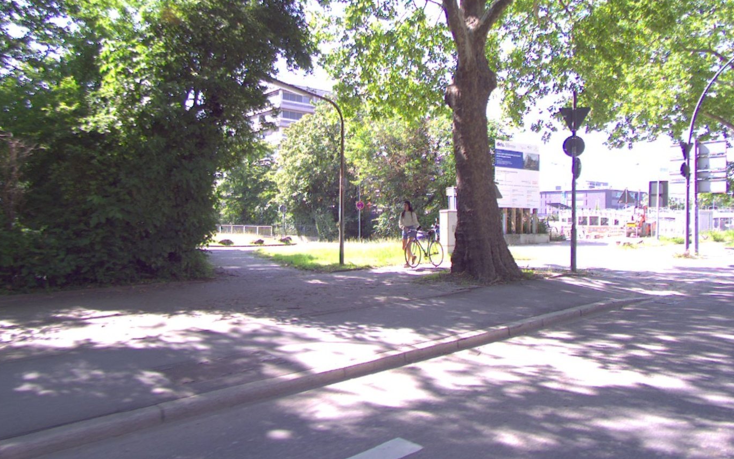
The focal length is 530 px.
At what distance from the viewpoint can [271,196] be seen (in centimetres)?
5331

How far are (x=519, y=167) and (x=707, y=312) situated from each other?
92.2ft

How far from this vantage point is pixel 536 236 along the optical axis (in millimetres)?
36696

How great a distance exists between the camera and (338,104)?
1423 cm

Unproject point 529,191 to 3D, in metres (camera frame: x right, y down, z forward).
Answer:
(10.96, -2.47, 37.30)

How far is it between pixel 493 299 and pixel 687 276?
7971mm

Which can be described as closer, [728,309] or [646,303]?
[728,309]

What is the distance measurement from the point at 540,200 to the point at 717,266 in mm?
20523

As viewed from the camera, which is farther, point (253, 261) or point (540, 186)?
point (540, 186)

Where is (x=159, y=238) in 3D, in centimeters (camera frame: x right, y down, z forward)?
(-407, 17, 1020)

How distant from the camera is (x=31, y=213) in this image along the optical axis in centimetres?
965

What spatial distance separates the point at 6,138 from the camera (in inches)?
364

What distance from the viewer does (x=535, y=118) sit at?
19.6 m

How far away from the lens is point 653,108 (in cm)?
2576

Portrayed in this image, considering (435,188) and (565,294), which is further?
(435,188)

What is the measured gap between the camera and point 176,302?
8.21 m

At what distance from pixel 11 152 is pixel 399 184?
29.6 meters

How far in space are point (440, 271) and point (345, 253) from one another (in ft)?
16.5

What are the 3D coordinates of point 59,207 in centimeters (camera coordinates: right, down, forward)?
(-563, -39, 935)

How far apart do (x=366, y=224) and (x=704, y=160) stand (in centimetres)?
2704

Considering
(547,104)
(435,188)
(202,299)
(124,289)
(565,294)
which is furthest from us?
(435,188)

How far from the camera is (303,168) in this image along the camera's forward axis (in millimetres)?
42328

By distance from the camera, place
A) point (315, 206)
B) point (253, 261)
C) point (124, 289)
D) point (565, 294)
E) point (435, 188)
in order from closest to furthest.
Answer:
point (124, 289) < point (565, 294) < point (253, 261) < point (435, 188) < point (315, 206)
